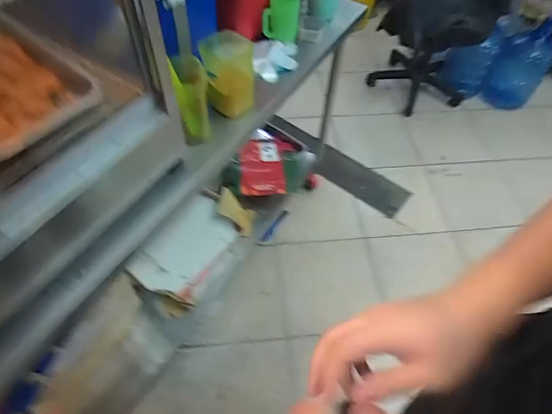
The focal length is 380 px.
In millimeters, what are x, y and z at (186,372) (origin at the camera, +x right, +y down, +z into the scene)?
(-314, 583, 1351)

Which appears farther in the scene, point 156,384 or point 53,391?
point 156,384

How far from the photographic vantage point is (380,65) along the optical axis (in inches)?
93.43

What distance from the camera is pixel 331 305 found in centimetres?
152.0

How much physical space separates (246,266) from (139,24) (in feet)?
3.622

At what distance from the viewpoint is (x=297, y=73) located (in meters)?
0.988

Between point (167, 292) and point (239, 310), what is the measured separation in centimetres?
34.6

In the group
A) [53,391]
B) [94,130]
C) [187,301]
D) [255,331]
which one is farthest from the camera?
[255,331]

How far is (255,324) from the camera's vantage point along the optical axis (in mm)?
1442

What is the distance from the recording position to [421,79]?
2.271 m

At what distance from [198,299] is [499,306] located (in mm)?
1254

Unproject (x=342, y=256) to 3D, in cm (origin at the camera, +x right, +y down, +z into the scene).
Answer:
(28.0, 21.0, 162.8)

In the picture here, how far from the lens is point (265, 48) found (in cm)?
99.9

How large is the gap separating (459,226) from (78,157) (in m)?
1.628

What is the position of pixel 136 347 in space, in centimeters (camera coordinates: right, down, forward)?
(-45.9, 46.0, 126.2)

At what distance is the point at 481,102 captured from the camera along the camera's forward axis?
7.358 ft

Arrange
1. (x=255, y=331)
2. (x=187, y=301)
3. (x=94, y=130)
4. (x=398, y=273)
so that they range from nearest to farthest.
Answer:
1. (x=94, y=130)
2. (x=187, y=301)
3. (x=255, y=331)
4. (x=398, y=273)

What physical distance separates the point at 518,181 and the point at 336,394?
1.973m

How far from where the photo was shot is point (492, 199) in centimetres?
180.3

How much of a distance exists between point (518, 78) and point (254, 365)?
2.089 meters

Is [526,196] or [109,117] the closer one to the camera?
[109,117]

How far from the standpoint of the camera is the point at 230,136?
864 millimetres

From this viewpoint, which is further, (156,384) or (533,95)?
(533,95)
